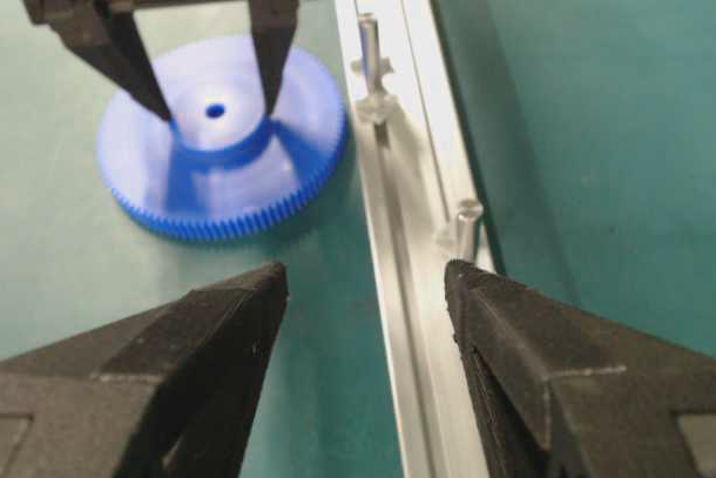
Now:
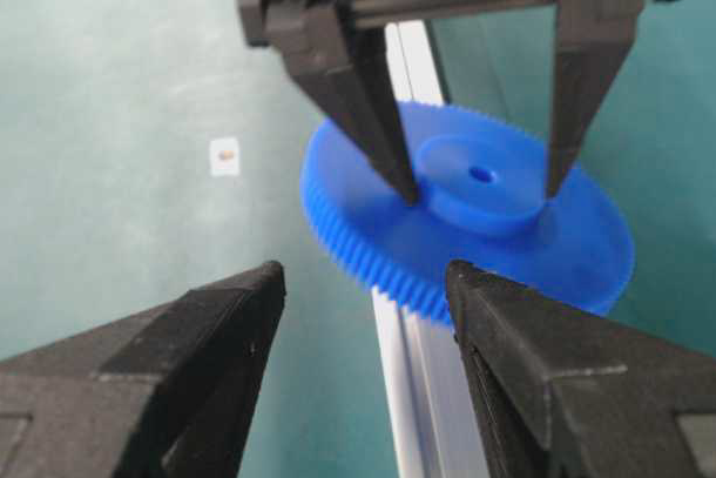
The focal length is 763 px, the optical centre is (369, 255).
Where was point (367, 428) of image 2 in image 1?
[372, 425]
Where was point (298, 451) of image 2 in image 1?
[303, 447]
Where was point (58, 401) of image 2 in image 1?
on the gripper
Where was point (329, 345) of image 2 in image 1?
[334, 341]
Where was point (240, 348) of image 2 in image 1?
on the gripper
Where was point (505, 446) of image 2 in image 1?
on the gripper
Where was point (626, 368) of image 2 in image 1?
on the gripper
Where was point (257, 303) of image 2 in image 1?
on the gripper
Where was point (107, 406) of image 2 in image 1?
on the gripper
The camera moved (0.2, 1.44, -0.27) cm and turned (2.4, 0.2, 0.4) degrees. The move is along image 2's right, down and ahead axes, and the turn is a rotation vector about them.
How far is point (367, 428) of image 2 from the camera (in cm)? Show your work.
In image 1: (372, 425)
Lens distortion: small
Without the rotation = (372, 425) rotated by (-2.4, -0.2, -0.4) degrees = (371, 459)
Disparity in y = 459 - 428 = 31 px
Pixels from centre = 459 - 255 = 204 px
Depth = (focal length * move down - pixels from centre * move ahead) / disparity = (763 * 1.44 - 204 * (-0.27)) / 31 = (1098.72 - (-55.08)) / 31 = 1153.8 / 31 = 37.2 cm
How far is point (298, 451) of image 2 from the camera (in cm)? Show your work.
In image 1: (303, 447)
Lens distortion: small
Without the rotation = (303, 447) rotated by (-2.4, -0.2, -0.4) degrees = (301, 482)
Disparity in y = 482 - 451 = 31 px
Pixels from centre = 482 - 255 = 227 px
Depth = (focal length * move down - pixels from centre * move ahead) / disparity = (763 * 1.44 - 227 * (-0.27)) / 31 = (1098.72 - (-61.29)) / 31 = 1160.01 / 31 = 37.4 cm
